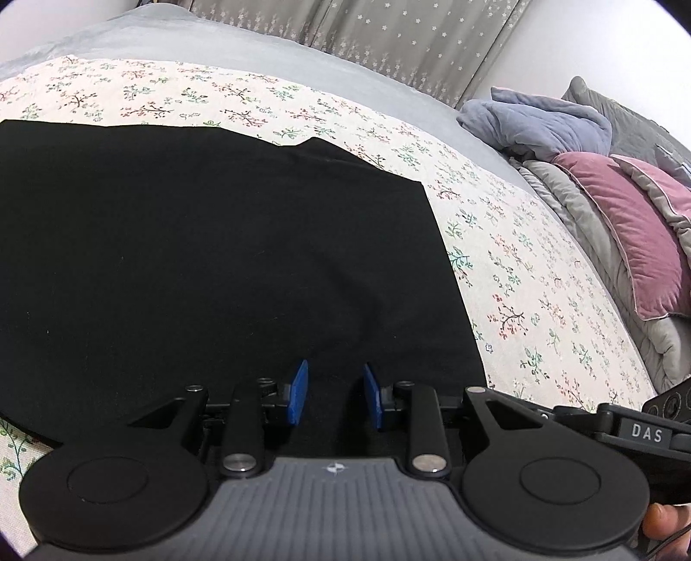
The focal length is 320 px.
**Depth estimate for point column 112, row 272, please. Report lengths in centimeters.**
Roughly 13.8 centimeters from the viewpoint.

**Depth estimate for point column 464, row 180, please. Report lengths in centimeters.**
Roughly 46.2 centimeters from the viewpoint.

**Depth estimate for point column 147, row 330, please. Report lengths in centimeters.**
Roughly 12.9 centimeters from the viewpoint.

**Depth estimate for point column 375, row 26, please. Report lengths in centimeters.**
Roughly 158.7 centimeters from the viewpoint.

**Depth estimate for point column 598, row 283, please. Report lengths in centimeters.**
Roughly 51.1 centimeters from the viewpoint.

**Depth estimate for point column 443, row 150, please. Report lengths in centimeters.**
Roughly 53.6 centimeters from the viewpoint.

